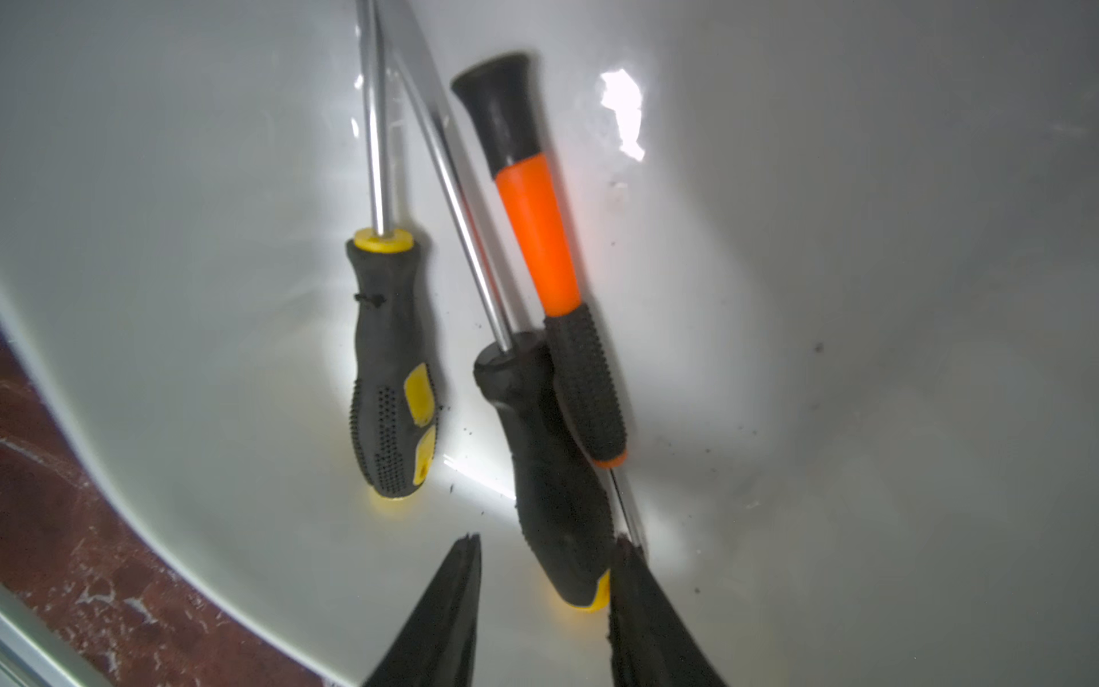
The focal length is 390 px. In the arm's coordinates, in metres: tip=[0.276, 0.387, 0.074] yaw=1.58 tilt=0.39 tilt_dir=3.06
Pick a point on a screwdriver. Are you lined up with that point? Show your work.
Screwdriver: pixel (547, 464)
Going straight down, the gripper lands at: (540, 516)
Gap right in the picture: about 0.001 m
Gap up in the picture: about 0.015 m
Picture right, in the arm's axes = (cos(yaw), sin(yaw)) = (cos(1.58), sin(1.58)) = (-0.009, 1.000)
Picture up, in the arm's axes = (-sin(yaw), cos(yaw)) = (-1.000, -0.009)
Move = gap right * picture right + gap up * picture up = 0.001 * (-0.009, 1.000) + 0.015 * (-1.000, -0.009) = (-0.015, 0.001) m
New position = tip + move = (0.276, 0.387) + (-0.015, 0.001) = (0.261, 0.388) m
Length of the move = sqrt((-0.015)^2 + 0.001^2) = 0.015 m
Lined up (within 0.02 m)? 0.015 < 0.02, so yes
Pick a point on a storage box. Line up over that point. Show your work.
Storage box: pixel (178, 178)
Going straight down, the gripper lands at: (540, 516)
Gap right in the picture: about -0.076 m
Gap up in the picture: about 0.082 m
Picture right, in the arm's axes = (cos(yaw), sin(yaw)) = (cos(1.58), sin(1.58)) = (-0.009, 1.000)
Picture up, in the arm's axes = (-sin(yaw), cos(yaw)) = (-1.000, -0.009)
Move = gap right * picture right + gap up * picture up = -0.076 * (-0.009, 1.000) + 0.082 * (-1.000, -0.009) = (-0.081, -0.077) m
New position = tip + move = (0.276, 0.387) + (-0.081, -0.077) = (0.195, 0.310) m
Length of the move = sqrt((-0.081)^2 + (-0.077)^2) = 0.112 m
Lined up already (within 0.02 m)? 0.112 >= 0.02, so no
